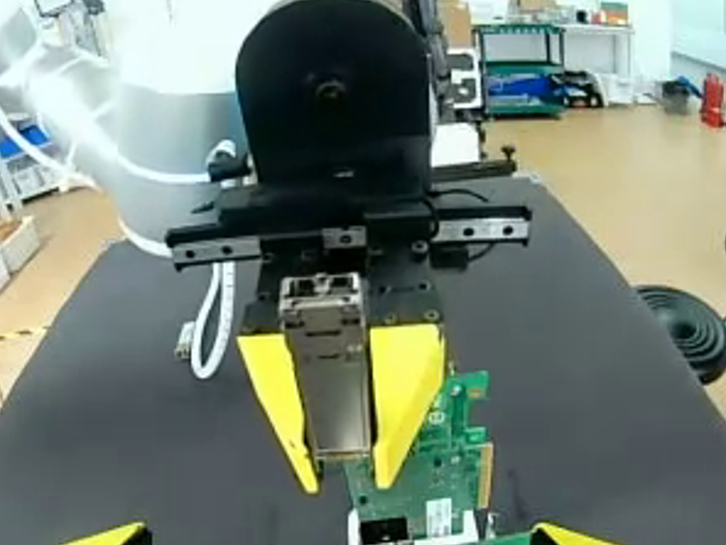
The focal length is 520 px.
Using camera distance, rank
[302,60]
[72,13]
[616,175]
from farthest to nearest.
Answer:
[72,13] → [616,175] → [302,60]

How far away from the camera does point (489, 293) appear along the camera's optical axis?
1.655 ft

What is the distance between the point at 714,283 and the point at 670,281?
0.641 feet

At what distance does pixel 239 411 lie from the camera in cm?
40.9

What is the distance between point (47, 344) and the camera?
54.7 cm

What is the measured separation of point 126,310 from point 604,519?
0.549 metres

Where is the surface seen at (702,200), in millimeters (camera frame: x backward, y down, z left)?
(-2282, -447, -1764)

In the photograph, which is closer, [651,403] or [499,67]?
[651,403]

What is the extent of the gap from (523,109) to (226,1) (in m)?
2.222

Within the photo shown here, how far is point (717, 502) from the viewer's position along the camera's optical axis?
26.1 cm

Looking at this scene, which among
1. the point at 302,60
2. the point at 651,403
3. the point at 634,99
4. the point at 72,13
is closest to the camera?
the point at 302,60

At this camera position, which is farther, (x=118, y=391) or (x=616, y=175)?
(x=616, y=175)

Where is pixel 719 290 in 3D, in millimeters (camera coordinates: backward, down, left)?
(-1630, 17, -1349)

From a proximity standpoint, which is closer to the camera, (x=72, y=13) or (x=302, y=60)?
(x=302, y=60)

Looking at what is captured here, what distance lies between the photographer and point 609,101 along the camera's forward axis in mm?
3884

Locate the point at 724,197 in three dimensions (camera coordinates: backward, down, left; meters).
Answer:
(-2.291, -0.484, -1.938)

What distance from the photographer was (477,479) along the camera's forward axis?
0.232m

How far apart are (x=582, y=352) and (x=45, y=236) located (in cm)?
368.7

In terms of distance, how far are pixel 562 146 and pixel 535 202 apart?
266.7cm

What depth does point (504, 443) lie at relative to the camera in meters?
0.344

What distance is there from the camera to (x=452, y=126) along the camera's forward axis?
218.7cm

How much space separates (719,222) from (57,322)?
102.27 inches

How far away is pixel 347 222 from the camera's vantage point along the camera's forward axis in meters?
0.184
